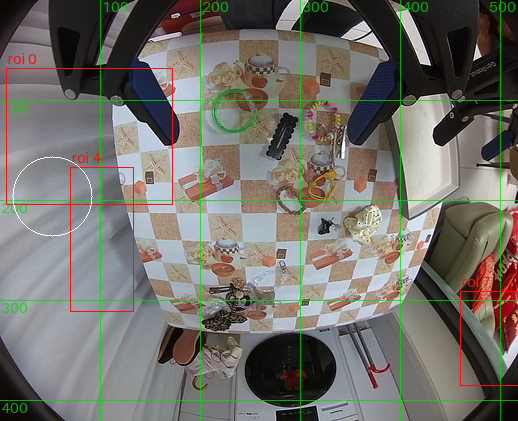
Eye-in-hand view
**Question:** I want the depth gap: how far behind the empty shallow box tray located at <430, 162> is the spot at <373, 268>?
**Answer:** Approx. 10.0 centimeters

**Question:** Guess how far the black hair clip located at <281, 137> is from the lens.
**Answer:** Approx. 32.7 centimeters

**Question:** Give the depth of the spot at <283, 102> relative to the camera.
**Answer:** Approx. 31.0 centimeters

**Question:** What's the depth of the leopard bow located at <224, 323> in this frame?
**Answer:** Approx. 44.0 centimeters

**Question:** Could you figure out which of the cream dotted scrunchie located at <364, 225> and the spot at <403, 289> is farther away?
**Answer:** The spot at <403, 289>

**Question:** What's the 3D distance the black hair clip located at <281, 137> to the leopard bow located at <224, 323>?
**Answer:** Approx. 46.4 centimeters

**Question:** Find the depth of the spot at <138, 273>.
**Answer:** Approx. 56.2 centimeters

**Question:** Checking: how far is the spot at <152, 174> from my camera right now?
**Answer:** Approx. 34.4 centimeters

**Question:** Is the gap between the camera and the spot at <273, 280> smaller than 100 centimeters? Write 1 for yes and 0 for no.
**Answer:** 1

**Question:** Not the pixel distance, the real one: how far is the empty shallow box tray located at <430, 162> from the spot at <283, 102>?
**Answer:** Approx. 36.9 centimeters

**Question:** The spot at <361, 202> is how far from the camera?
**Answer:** Approx. 37.8 centimeters

